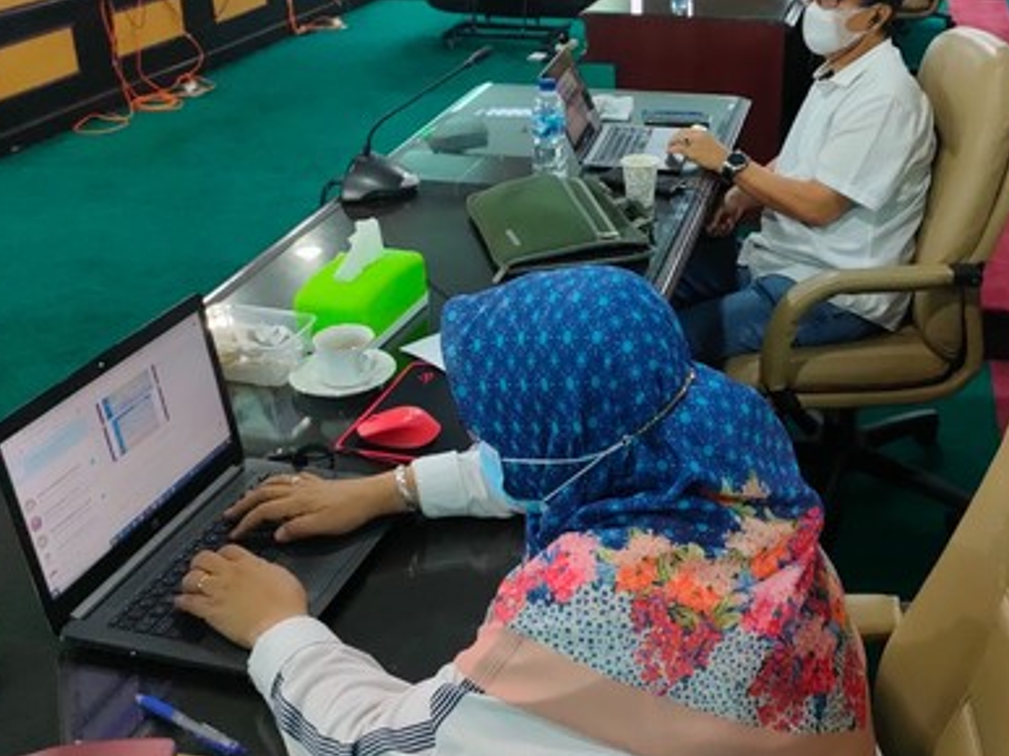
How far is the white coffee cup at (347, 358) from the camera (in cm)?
151.8
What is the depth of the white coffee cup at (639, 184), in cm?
206.4
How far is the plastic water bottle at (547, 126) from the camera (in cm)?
226.6
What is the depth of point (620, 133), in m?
2.381
